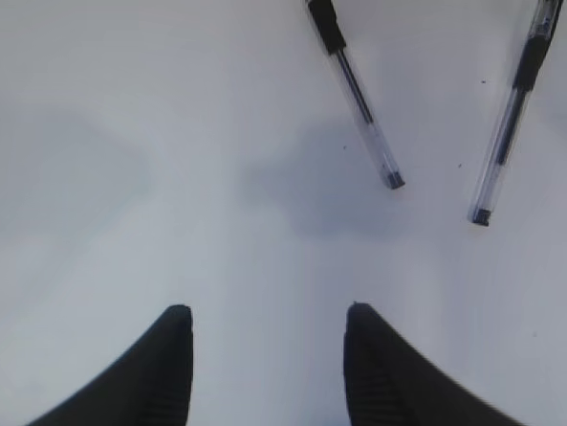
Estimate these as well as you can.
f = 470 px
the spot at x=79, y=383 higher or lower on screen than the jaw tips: lower
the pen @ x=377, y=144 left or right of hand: right
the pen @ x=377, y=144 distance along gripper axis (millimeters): 167
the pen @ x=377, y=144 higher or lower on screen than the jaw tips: higher
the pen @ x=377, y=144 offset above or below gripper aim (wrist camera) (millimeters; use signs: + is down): -13
